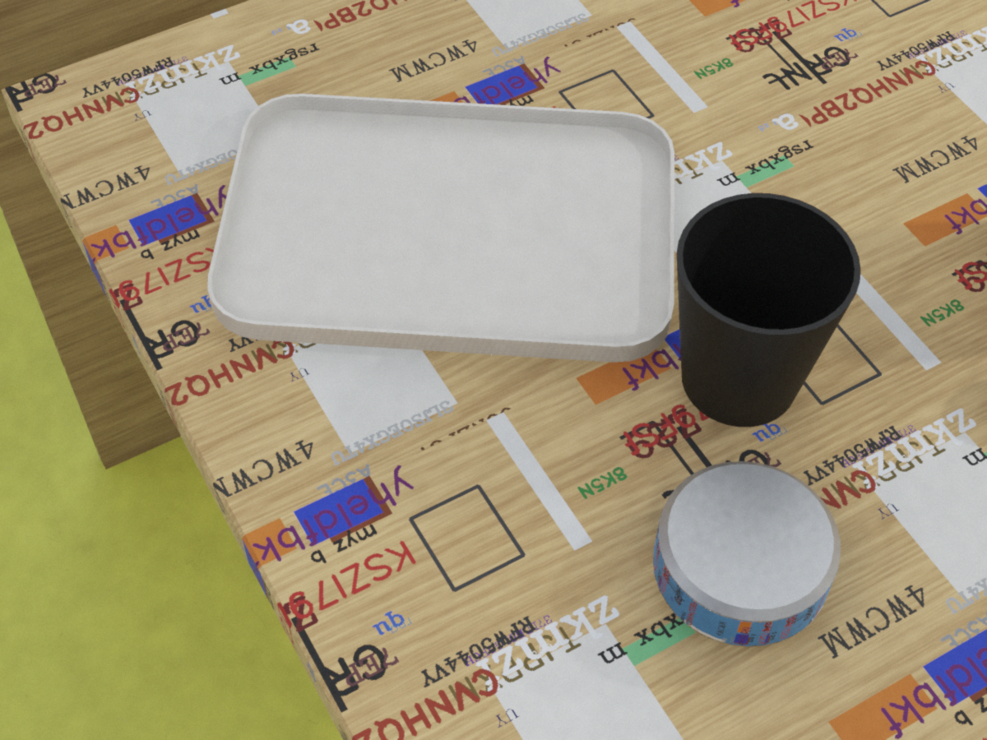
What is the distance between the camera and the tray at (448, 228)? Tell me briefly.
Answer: The tray at (448, 228) is at a depth of 84.2cm.
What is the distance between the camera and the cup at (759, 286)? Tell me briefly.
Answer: The cup at (759, 286) is at a depth of 77.3cm.
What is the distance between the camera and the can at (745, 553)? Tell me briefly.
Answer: The can at (745, 553) is at a depth of 68.7cm.
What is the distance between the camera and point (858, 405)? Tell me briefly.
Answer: Point (858, 405) is at a depth of 77.7cm.
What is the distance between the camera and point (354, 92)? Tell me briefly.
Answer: Point (354, 92) is at a depth of 90.8cm.
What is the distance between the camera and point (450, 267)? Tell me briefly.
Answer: Point (450, 267) is at a depth of 82.5cm.
